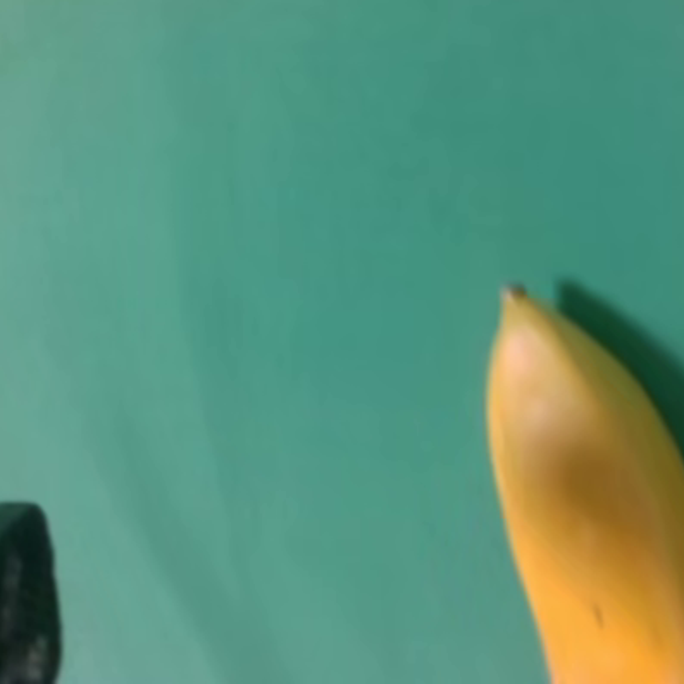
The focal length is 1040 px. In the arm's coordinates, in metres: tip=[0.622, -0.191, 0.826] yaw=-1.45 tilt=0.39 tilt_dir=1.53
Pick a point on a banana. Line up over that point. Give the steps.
Banana: at (610, 538)
Where the gripper would land: (562, 367)
Gap right in the picture ≈ 0.010 m
Gap up in the picture ≈ -0.024 m
Picture right, in the arm's axes = (cos(yaw), sin(yaw)) = (cos(-1.45), sin(-1.45)) = (0.121, -0.993)
Picture up, in the arm's axes = (-sin(yaw), cos(yaw)) = (0.993, 0.121)
Move = gap right × picture right + gap up × picture up = 0.010 × (0.121, -0.993) + (-0.024) × (0.993, 0.121) = (-0.023, -0.013) m
New position = tip + move = (0.622, -0.191) + (-0.023, -0.013) = (0.599, -0.204) m
Distance to move = √((-0.023)² + (-0.013)²) = 0.026 m
Lined up before the move (within 0.02 m)? 0.026 ≥ 0.02, so no
